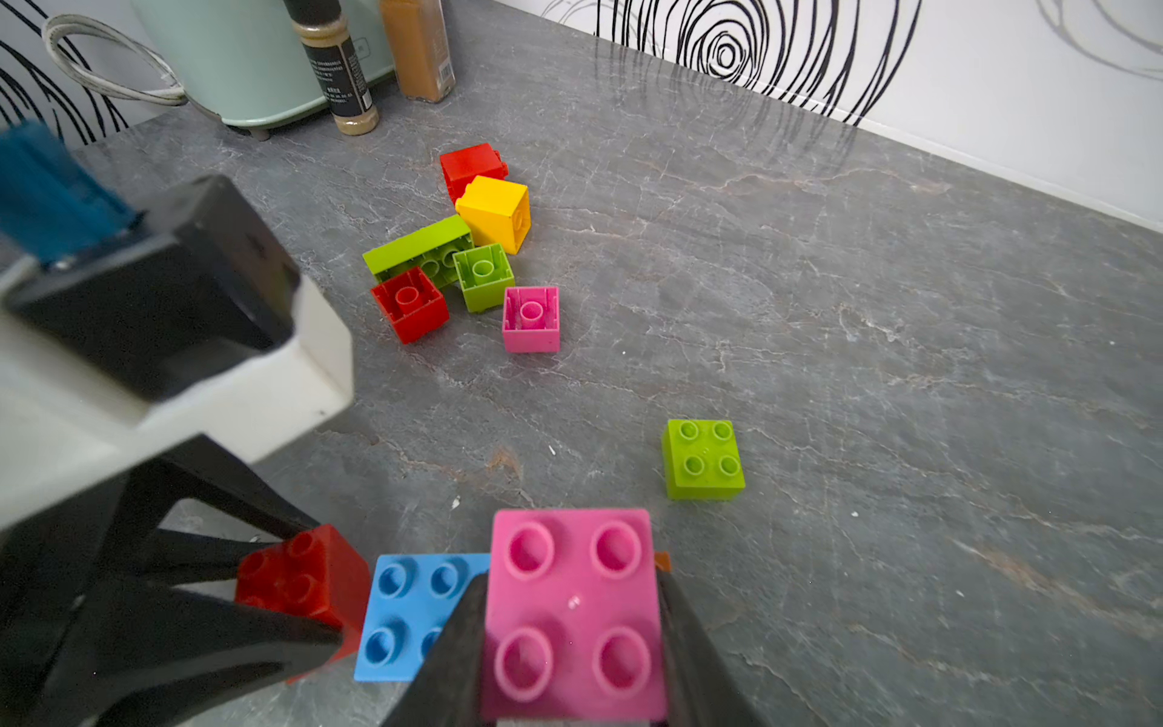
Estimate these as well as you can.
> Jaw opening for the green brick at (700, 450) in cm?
roughly 3.4 cm
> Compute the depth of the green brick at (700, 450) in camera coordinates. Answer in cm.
19.4 cm from the camera.
